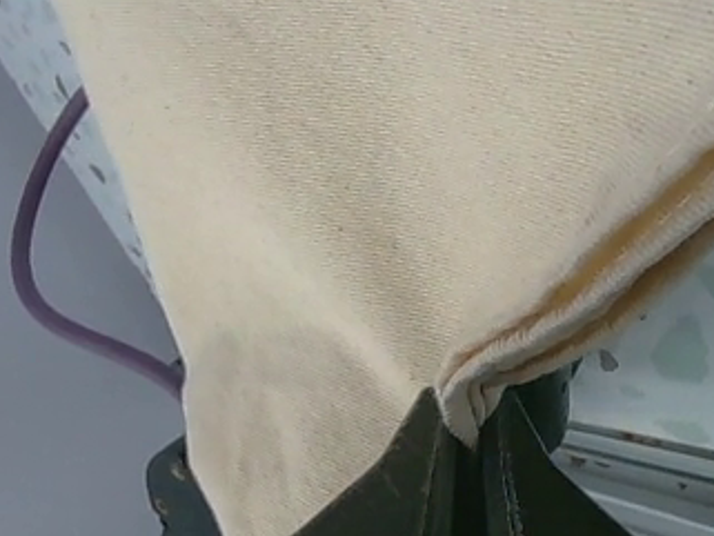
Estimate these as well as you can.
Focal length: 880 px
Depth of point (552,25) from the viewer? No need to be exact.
6 inches.

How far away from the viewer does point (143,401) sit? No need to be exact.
30 inches.

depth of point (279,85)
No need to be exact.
7 inches.

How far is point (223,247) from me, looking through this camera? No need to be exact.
8 inches.

